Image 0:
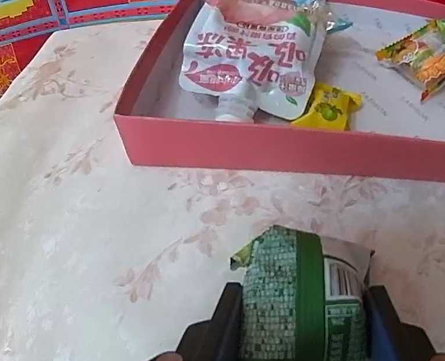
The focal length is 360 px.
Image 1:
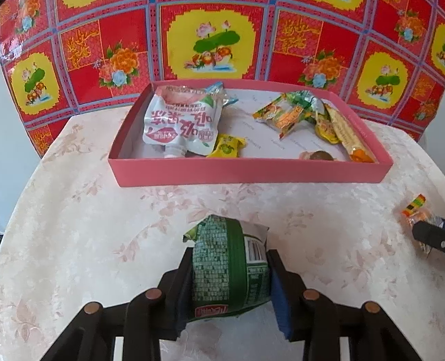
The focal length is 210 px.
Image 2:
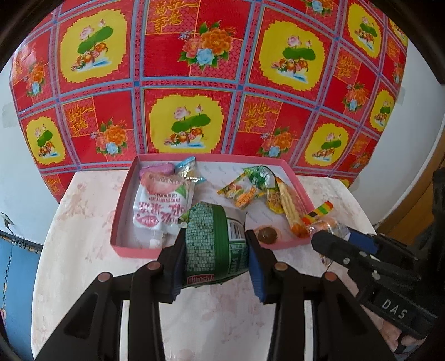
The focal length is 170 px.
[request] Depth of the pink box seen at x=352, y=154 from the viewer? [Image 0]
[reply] Seen from the camera, the pink box seen at x=352, y=154 lies at a depth of 149mm.
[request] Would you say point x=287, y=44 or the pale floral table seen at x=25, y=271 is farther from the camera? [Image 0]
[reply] Given point x=287, y=44 and the pale floral table seen at x=25, y=271, the farther one from the lens is point x=287, y=44.
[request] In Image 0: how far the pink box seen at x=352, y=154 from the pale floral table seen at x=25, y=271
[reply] From the pink box seen at x=352, y=154 to the pale floral table seen at x=25, y=271 it is 160mm.
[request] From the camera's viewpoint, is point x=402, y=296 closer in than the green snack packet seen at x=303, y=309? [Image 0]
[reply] nope
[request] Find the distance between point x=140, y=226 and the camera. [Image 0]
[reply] Seen from the camera, point x=140, y=226 lies at a depth of 156mm.
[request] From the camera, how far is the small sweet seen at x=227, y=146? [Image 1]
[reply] Relative to the camera, the small sweet seen at x=227, y=146 sits at a depth of 183mm.
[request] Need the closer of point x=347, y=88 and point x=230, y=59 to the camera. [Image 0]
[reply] Of the two, point x=347, y=88 and point x=230, y=59, the one nearest the camera is point x=230, y=59.
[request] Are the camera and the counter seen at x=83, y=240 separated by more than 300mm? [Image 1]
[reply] nope
